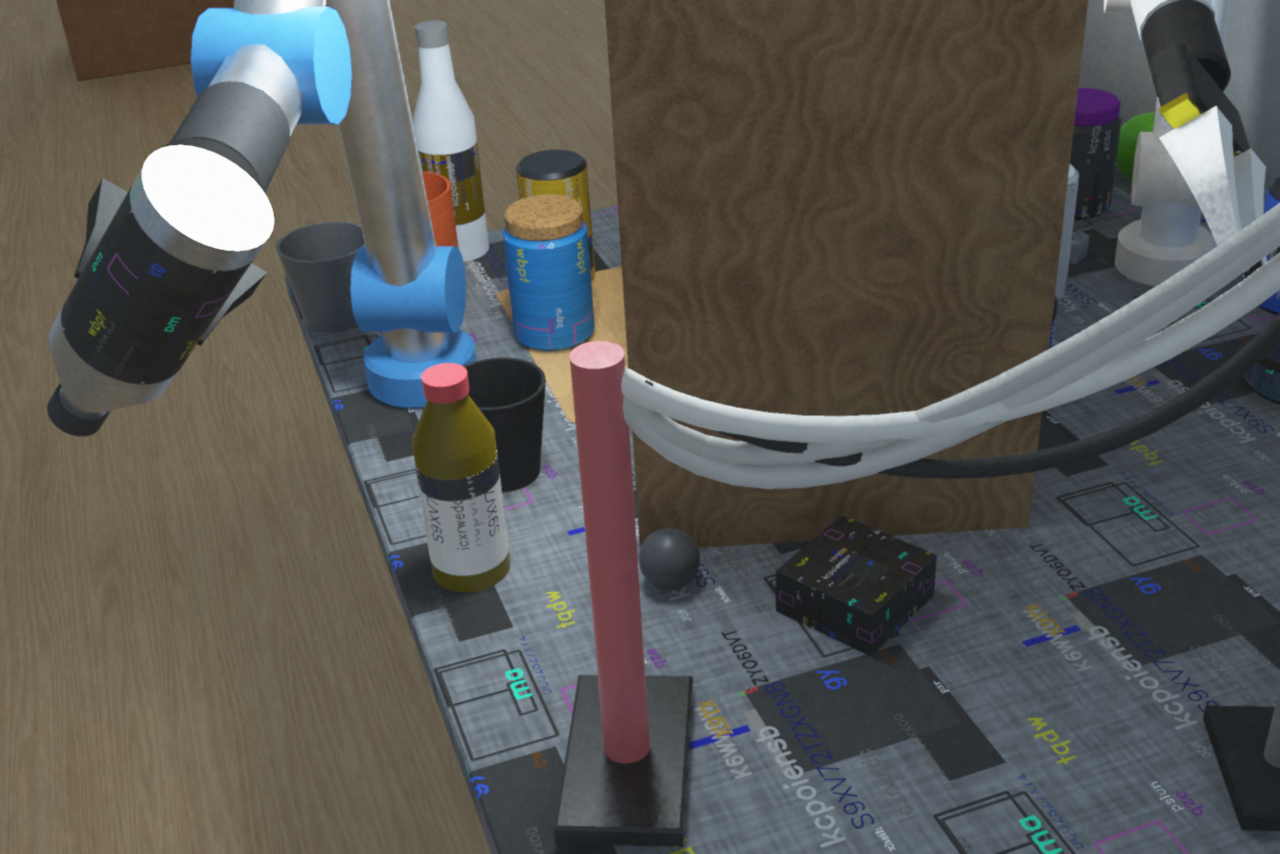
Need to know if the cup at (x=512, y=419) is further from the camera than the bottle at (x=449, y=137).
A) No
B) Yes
A
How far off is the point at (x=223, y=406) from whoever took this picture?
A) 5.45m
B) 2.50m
B
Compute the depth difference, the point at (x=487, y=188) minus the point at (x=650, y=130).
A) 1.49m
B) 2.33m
B
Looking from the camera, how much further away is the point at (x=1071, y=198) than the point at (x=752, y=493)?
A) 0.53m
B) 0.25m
B
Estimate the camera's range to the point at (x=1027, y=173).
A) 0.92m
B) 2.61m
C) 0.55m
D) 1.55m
A
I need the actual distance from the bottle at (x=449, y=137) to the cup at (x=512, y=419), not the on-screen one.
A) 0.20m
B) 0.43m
B
